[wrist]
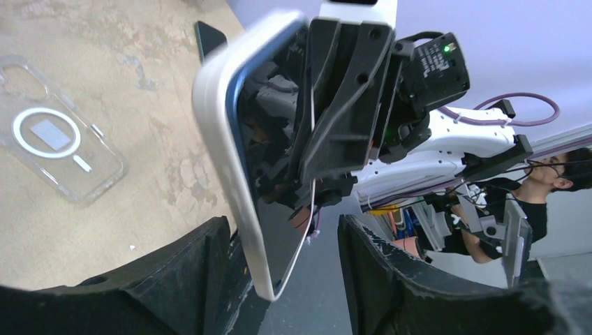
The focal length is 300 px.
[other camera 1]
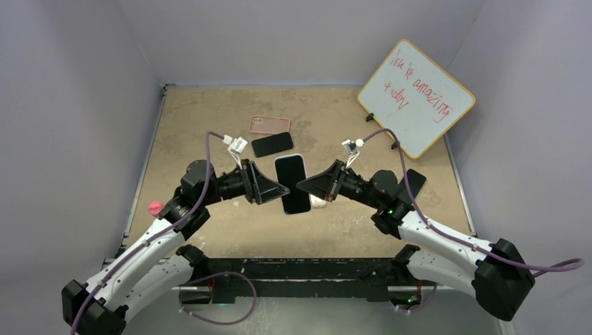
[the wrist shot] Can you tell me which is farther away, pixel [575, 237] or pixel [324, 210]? Pixel [575, 237], it's more distant.
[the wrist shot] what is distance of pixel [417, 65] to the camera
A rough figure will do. Approximately 272 mm.
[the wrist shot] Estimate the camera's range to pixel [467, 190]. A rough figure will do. 799 mm.
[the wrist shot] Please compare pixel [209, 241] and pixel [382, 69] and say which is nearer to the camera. Pixel [209, 241] is nearer.
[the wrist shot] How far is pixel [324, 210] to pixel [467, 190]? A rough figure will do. Around 402 mm.
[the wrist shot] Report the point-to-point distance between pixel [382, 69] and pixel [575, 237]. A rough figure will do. Roughly 3477 mm.
